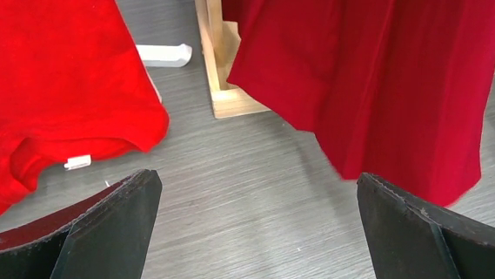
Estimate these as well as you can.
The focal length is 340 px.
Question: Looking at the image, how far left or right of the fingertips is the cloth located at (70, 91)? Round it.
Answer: Relative to the jaws, the side-to-side position of the cloth located at (70, 91) is 0.19 meters to the left.

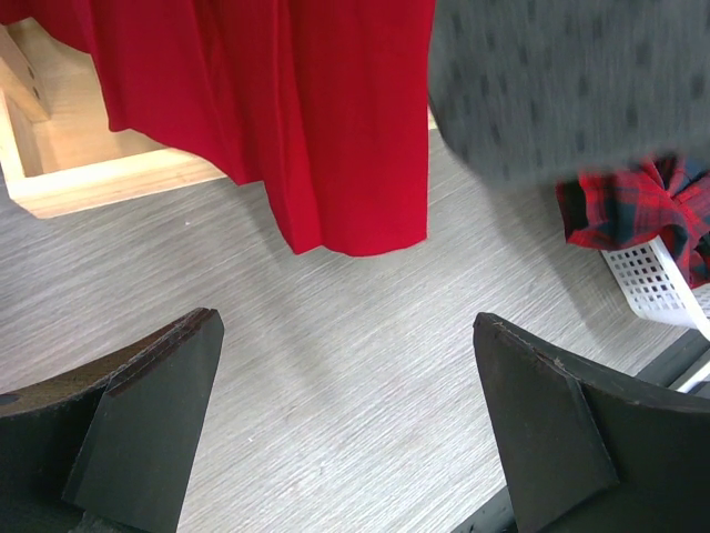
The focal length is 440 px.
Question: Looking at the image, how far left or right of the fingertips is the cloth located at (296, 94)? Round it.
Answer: Relative to the jaws, the side-to-side position of the cloth located at (296, 94) is 0.03 meters to the left.

